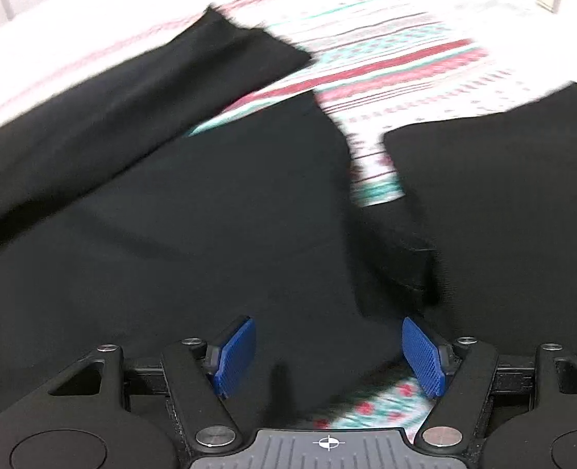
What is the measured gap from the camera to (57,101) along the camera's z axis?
0.404m

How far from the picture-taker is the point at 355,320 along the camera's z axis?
188 millimetres

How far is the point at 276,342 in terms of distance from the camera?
0.613 ft

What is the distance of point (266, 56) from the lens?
1.199 ft

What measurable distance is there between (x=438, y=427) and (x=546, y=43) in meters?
0.456

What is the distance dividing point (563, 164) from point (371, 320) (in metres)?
0.172

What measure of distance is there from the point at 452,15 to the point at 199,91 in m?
0.317

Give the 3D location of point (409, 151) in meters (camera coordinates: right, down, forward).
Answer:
(0.082, -0.057, 0.252)

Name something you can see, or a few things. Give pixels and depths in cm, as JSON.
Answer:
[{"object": "pants", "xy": [149, 209], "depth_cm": 26.0}]

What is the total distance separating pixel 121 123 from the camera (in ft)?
1.083

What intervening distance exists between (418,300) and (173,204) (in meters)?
0.171

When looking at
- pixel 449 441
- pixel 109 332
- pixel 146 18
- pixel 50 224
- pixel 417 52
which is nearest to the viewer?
pixel 449 441

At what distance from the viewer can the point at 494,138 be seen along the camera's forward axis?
239 millimetres

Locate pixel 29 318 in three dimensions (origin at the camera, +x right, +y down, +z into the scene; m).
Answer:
(-0.184, 0.058, 0.222)

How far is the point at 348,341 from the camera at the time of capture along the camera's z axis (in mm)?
181

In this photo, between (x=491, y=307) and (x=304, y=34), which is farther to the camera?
(x=304, y=34)

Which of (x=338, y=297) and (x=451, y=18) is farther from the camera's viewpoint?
(x=451, y=18)

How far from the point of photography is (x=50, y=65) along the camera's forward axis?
0.516 metres
